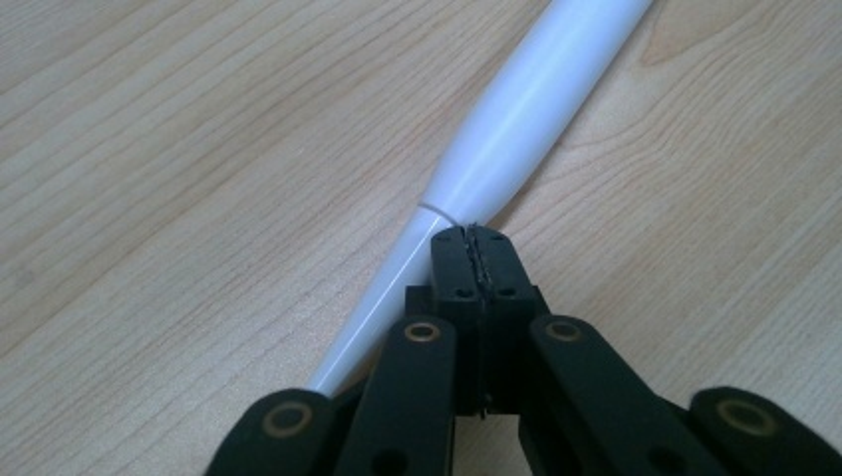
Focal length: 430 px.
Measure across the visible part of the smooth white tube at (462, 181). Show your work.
True span ≈ 1.7 cm
Edges: (440, 166), (499, 207)
Apparent span = √((499 - 440)² + (207 - 166)²) = 72 px
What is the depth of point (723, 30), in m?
0.144
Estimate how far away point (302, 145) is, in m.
0.134
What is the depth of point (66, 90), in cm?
14.0
